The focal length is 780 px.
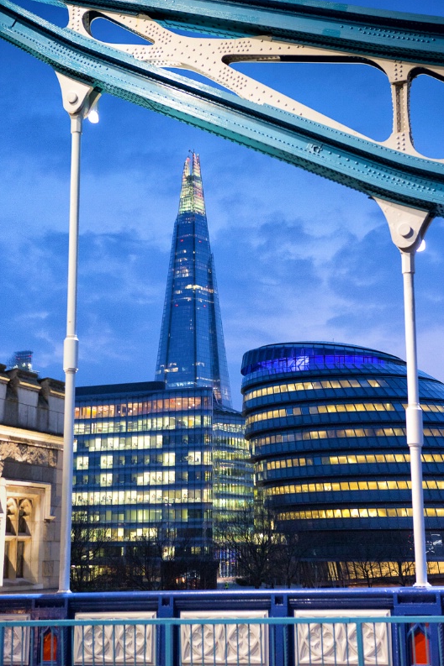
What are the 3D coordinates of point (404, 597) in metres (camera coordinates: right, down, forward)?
(1.94, 2.81, 8.22)

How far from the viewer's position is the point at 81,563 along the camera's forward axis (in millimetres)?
64558

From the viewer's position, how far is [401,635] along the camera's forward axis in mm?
7751

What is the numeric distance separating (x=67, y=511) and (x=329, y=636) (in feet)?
11.5

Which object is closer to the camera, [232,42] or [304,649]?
[304,649]

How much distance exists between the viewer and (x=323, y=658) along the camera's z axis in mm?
7338

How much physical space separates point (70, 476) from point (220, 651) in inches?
110

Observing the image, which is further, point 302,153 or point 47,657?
point 302,153

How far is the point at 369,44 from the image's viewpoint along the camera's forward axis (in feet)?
34.8

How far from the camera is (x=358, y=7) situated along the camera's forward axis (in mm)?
10751

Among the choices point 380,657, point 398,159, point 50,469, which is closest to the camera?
point 380,657

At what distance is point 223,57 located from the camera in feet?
37.0

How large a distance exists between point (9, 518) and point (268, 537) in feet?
220

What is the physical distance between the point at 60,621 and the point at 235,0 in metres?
8.78

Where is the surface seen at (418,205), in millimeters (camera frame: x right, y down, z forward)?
(2569, -1672, 10148)

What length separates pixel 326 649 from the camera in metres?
8.13

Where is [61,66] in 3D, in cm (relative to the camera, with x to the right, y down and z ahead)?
(-239, -398, 1160)

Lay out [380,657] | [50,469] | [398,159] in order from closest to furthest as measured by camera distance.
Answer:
[380,657] < [398,159] < [50,469]

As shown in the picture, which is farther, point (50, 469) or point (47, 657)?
point (50, 469)

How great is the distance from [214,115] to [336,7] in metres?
2.22

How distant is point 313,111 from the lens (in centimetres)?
1054

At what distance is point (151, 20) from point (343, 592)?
8.58 m

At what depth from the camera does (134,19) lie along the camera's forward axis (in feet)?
39.0
